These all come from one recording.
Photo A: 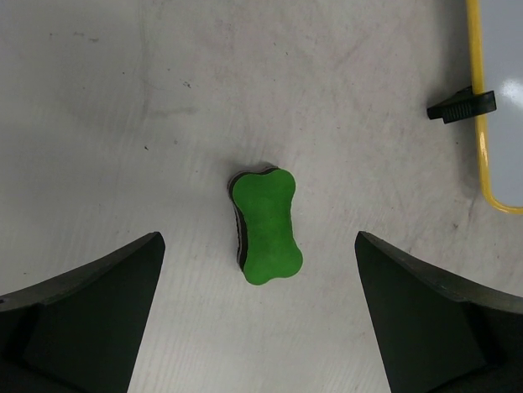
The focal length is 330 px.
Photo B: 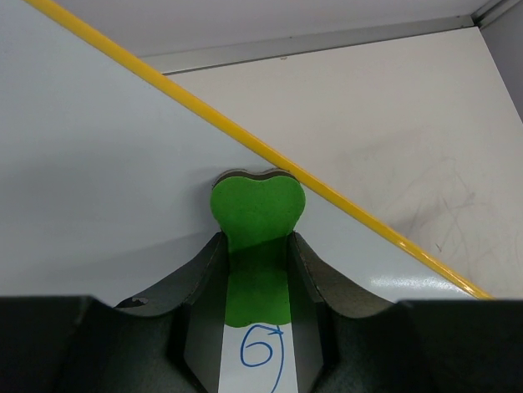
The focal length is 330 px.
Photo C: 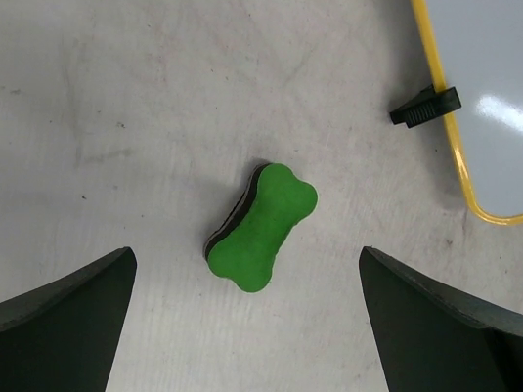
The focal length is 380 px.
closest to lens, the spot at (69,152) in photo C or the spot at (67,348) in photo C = spot at (67,348) in photo C
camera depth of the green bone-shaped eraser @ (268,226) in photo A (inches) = 7.8
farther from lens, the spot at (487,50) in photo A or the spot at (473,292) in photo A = spot at (487,50) in photo A
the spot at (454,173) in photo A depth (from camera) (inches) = 10.0
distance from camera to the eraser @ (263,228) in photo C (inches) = 8.4
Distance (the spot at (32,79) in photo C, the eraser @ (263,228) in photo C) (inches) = 5.4
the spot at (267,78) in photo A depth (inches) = 7.7
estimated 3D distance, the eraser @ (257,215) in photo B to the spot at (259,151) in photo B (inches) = 1.1
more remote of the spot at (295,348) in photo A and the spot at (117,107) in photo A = spot at (295,348) in photo A
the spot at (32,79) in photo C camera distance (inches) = 7.2
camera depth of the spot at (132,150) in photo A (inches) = 7.3
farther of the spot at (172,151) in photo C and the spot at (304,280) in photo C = spot at (304,280) in photo C
